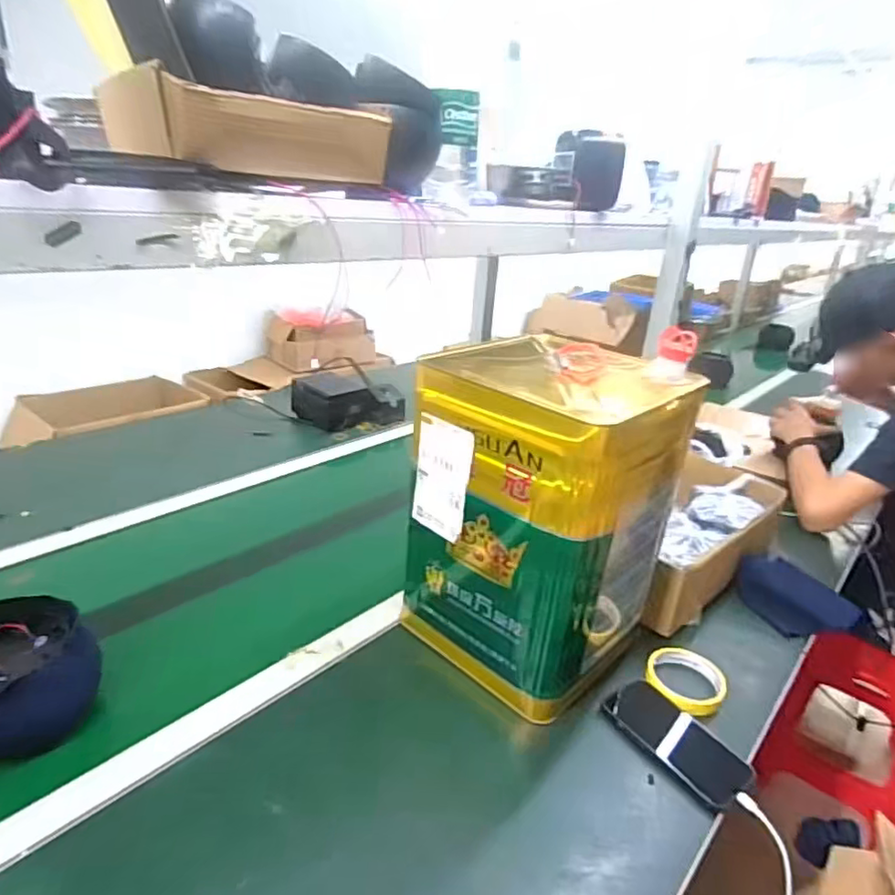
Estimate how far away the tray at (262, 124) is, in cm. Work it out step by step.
Endpoints: (96, 100), (388, 152)
True span ~ 28.4 cm
Span in pixels = sqrt((388 - 96)**2 + (152 - 100)**2) = 297 px
Focal length ~ 600 px
Depth = focal length * true span / span in pixels = 600 * 28.4 / 297 = 57.4 cm
